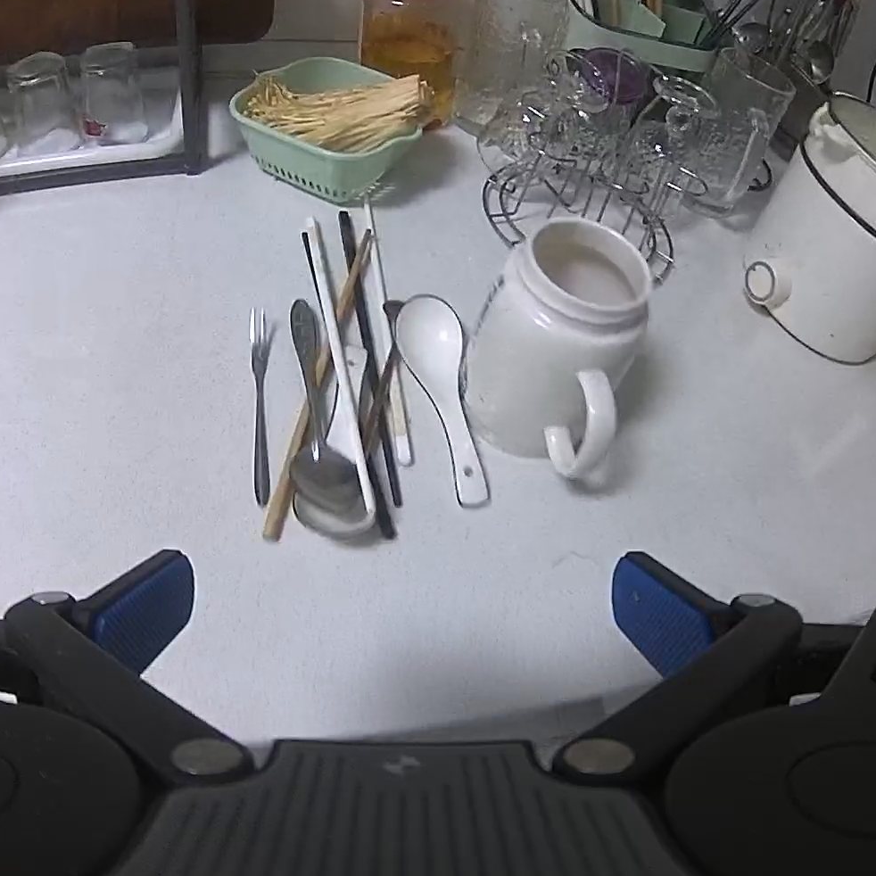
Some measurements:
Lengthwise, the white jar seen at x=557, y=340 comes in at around 13.9 cm.
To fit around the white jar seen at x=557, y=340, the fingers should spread 8.3 cm.
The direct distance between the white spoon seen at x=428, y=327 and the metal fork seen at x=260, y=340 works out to 10.7 cm.
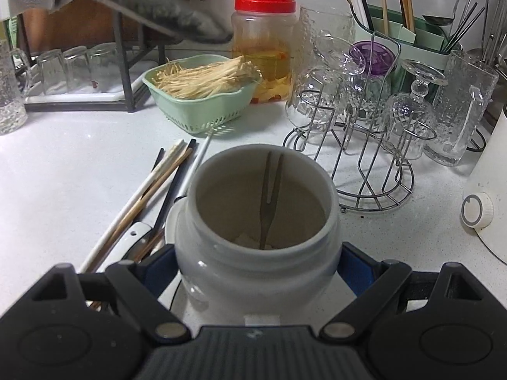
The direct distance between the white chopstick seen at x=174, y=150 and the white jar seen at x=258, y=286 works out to 26.2 cm.
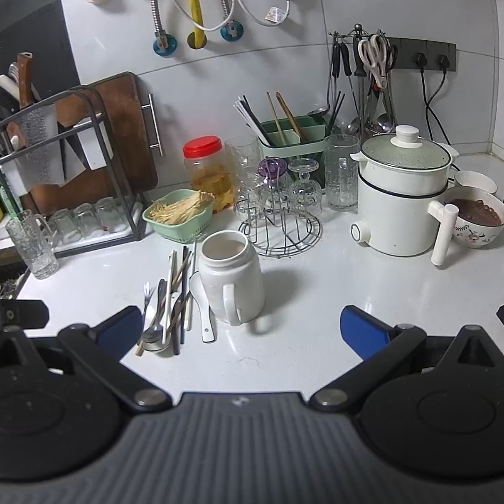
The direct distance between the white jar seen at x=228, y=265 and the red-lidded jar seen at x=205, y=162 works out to 35.3 cm.
